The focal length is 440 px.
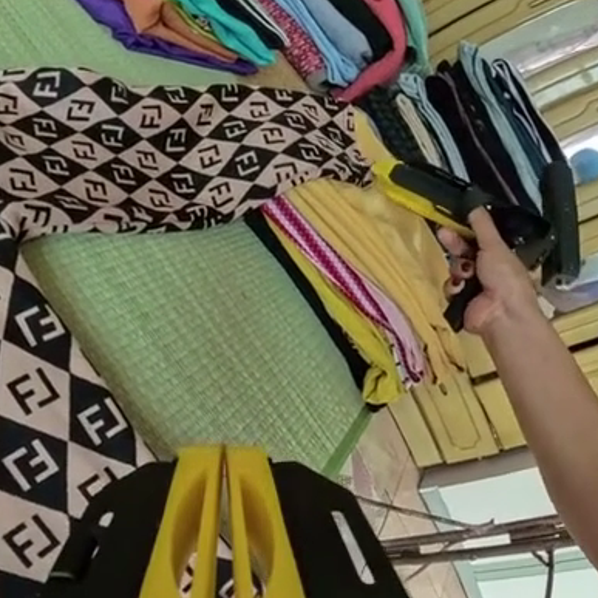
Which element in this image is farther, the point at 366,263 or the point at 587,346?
the point at 587,346

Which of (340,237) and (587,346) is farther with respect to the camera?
(587,346)

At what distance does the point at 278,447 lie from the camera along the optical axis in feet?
1.277

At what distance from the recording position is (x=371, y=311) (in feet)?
1.631

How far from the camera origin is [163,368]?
0.332 m

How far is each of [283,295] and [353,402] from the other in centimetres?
15.2

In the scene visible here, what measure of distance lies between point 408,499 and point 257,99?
190.6 centimetres

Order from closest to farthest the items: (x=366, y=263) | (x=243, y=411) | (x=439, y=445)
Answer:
(x=243, y=411)
(x=366, y=263)
(x=439, y=445)

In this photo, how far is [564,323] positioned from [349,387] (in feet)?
4.377

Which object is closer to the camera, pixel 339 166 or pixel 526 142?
pixel 339 166

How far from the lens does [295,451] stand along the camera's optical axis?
15.94 inches

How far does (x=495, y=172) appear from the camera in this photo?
42.28 inches

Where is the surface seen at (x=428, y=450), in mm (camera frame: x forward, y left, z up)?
(2034, -657, -695)

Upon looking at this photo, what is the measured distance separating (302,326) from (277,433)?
153 mm

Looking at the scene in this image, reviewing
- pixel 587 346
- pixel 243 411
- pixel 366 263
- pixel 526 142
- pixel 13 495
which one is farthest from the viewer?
pixel 587 346

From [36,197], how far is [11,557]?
0.906ft

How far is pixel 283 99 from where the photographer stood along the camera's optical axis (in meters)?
0.548

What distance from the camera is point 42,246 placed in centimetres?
31.3

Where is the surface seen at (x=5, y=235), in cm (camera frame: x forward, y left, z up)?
(27.1, 19.9, 6.0)

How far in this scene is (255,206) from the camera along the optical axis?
0.500 meters

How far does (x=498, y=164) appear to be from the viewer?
1069mm

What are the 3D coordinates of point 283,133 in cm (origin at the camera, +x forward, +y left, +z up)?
(52.3, 1.2, 19.7)

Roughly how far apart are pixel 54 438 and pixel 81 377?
4.7 cm
